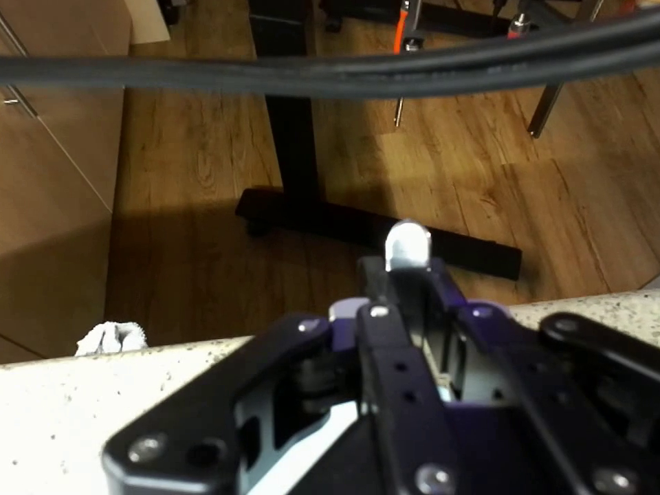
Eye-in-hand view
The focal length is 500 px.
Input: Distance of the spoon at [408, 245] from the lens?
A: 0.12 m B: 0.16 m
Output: B: 0.16 m
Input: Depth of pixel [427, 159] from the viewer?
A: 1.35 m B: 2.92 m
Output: A: 1.35 m
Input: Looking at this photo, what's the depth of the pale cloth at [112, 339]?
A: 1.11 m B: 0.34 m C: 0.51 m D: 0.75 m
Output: B: 0.34 m
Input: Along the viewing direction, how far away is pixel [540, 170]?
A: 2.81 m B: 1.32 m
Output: B: 1.32 m
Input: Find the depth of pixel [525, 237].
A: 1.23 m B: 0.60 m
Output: A: 1.23 m
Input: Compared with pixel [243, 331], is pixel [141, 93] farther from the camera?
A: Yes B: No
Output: A: Yes
